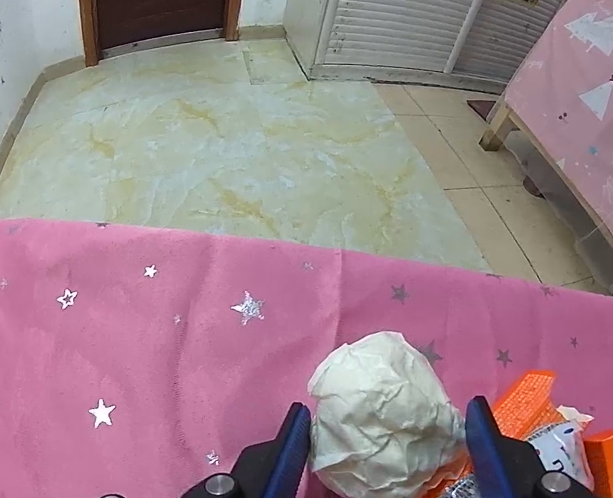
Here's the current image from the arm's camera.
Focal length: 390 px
Range to the crumpled white paper ball?

about 98mm

Is the spot at pixel 277,458 more distant from the camera than 36mm? (yes/no)

yes

